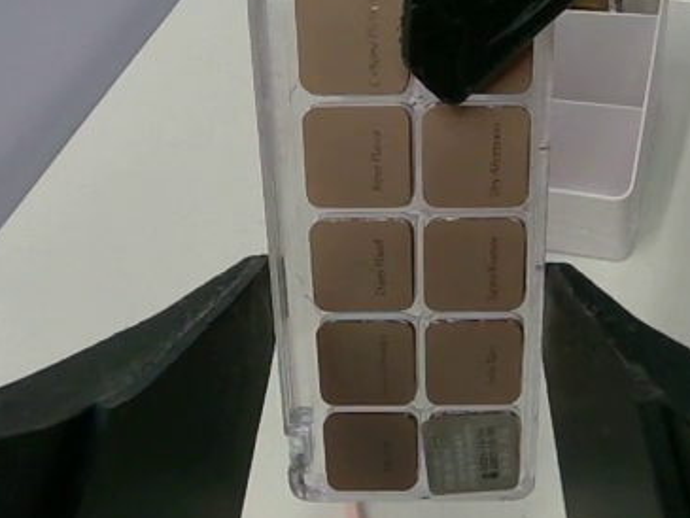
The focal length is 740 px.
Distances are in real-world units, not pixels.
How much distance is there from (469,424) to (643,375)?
59mm

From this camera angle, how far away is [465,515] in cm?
39.7

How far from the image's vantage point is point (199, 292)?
0.13 m

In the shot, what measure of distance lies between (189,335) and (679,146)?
444mm

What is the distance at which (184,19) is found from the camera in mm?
717

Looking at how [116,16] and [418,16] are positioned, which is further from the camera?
[116,16]

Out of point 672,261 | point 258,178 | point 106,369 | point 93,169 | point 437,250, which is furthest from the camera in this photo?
point 93,169

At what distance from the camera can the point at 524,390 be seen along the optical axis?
13.7cm

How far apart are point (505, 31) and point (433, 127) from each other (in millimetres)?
20

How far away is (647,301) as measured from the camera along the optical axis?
0.42 meters

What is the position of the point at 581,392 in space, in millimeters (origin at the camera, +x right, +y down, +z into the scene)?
(35, 20, 109)

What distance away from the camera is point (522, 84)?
0.383 feet

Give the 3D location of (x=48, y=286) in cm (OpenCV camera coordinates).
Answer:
(-22.0, 1.9, 58.5)

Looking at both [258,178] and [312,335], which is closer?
[312,335]

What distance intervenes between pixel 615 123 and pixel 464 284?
317mm

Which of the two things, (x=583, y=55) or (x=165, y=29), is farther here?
(x=165, y=29)

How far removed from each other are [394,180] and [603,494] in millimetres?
59

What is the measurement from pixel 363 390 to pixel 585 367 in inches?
1.88

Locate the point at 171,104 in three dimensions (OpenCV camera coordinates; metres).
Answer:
(-0.150, -0.135, 0.656)

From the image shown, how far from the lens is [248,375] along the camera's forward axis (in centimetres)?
13.3

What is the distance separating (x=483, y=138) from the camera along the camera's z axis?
4.77 inches

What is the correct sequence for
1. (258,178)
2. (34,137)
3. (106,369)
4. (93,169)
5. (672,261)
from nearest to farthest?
(106,369)
(672,261)
(258,178)
(93,169)
(34,137)

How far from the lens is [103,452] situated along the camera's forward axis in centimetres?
7.9
